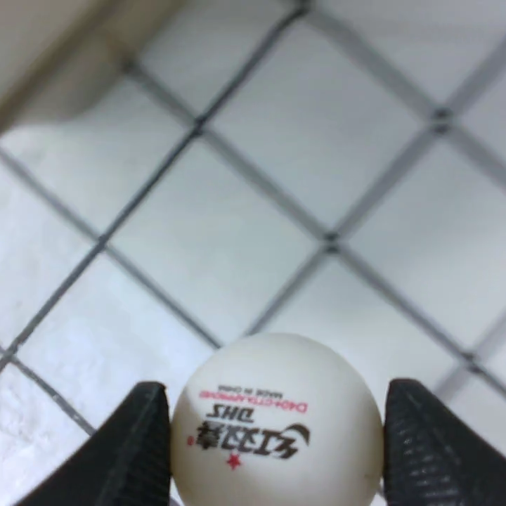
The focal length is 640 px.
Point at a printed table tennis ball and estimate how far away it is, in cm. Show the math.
Location: (277, 419)
Endpoints: (173, 419), (380, 419)
Size in the image = 380 - 173 = 207 px
Actual size ≈ 3.6 cm
Distance from the camera = focal length × actual size / size in the image = 640 × 3.6 / 207 = 11.1 cm
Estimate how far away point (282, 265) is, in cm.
15.9
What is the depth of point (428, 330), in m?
0.156
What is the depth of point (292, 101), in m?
0.157
